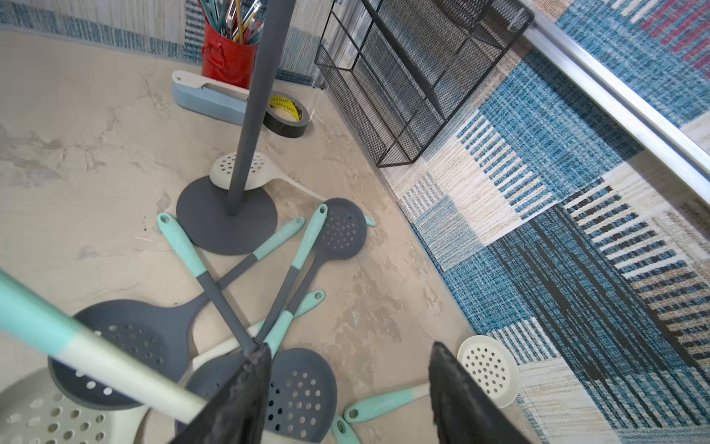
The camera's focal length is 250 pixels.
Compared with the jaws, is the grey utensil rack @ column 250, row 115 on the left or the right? I'd say left.
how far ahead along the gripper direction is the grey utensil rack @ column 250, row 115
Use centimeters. Something like 21.4 cm.
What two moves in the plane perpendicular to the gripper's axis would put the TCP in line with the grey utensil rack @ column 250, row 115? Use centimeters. It's 10.7 cm left and 6.2 cm up.
